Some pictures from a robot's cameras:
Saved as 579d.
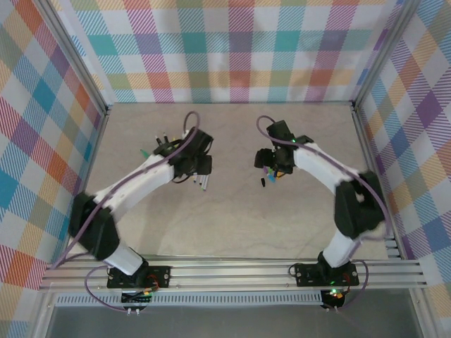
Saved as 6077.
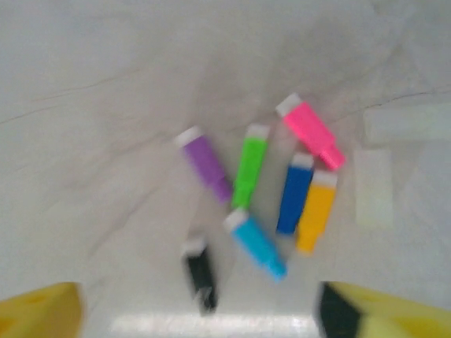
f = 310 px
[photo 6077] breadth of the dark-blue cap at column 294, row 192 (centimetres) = 1.1
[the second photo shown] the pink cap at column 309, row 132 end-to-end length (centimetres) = 4.2
